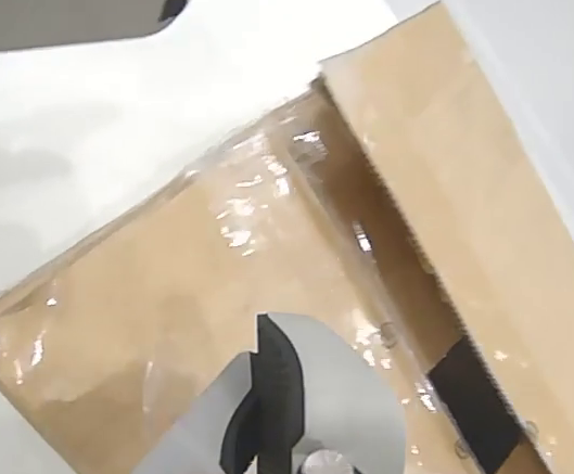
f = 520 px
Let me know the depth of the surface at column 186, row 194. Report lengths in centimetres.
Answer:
18.4 centimetres
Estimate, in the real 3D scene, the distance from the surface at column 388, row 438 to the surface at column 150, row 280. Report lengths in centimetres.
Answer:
10.4 centimetres
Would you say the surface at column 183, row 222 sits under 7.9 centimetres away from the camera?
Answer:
no
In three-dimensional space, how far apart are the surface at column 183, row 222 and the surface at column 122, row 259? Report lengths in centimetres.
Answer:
2.5 centimetres
